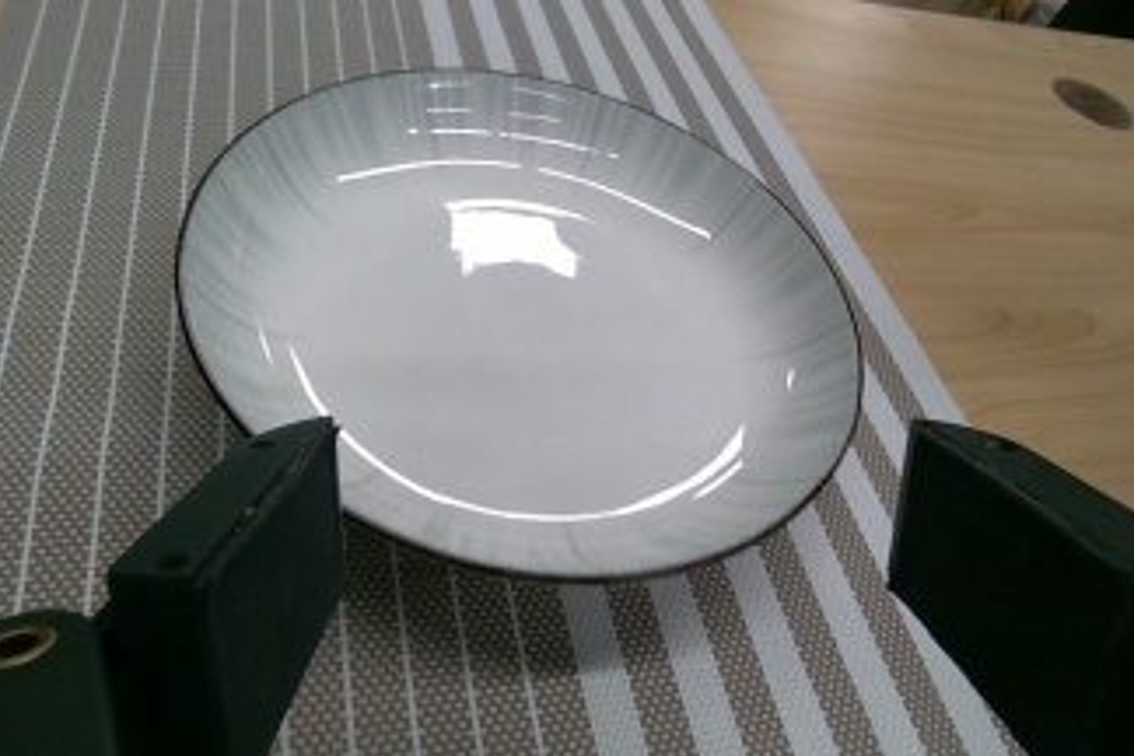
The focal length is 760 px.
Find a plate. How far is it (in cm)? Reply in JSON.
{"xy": [519, 316], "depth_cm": 23.1}
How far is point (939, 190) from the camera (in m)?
0.332
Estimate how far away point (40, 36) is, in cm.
25.8
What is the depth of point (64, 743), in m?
0.051
